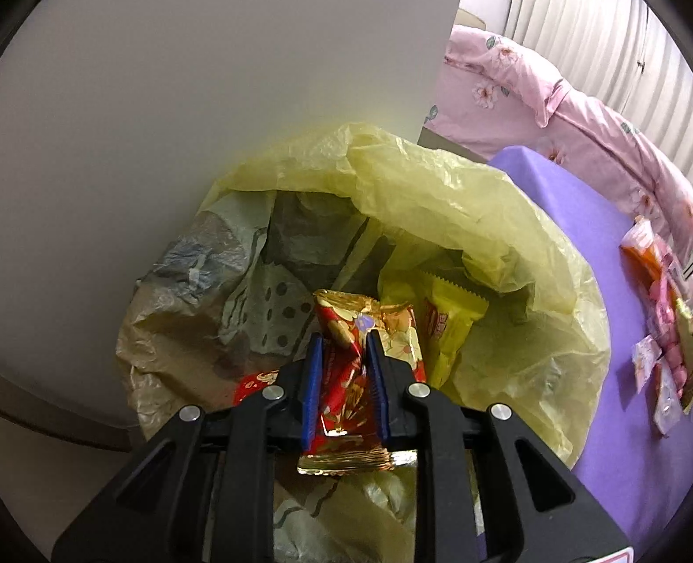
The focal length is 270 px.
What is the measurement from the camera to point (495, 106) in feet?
2.083

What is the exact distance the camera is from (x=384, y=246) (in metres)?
0.183

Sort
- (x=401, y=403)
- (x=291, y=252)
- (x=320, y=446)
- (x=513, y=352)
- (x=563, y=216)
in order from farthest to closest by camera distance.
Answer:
(x=563, y=216)
(x=291, y=252)
(x=513, y=352)
(x=320, y=446)
(x=401, y=403)

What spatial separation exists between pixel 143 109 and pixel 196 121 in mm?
29

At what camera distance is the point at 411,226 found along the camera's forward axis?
0.468 ft

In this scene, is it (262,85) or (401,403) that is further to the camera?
(262,85)

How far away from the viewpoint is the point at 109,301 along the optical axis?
0.464 ft

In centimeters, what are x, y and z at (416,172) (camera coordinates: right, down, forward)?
(3.5, -5.4, 12.5)

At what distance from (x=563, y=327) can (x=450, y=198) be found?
3.23 inches

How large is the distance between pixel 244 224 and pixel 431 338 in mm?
120

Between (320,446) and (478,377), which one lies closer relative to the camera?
(320,446)

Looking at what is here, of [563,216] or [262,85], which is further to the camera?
[563,216]

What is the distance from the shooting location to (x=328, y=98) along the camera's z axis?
0.398ft

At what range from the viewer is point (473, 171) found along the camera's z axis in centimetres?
11.7

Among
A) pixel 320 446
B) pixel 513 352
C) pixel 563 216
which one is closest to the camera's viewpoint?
pixel 320 446

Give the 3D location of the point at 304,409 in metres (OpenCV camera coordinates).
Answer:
(-0.012, 0.036, 0.070)

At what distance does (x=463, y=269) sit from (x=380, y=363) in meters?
0.097

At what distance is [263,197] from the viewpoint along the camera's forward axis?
138 mm

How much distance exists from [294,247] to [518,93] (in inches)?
30.73

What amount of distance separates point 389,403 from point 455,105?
3.436 feet

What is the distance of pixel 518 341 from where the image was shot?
114mm

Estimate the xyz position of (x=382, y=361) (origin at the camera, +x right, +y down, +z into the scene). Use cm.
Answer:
(1.2, 2.7, 8.9)

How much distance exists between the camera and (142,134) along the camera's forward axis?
8.5 centimetres
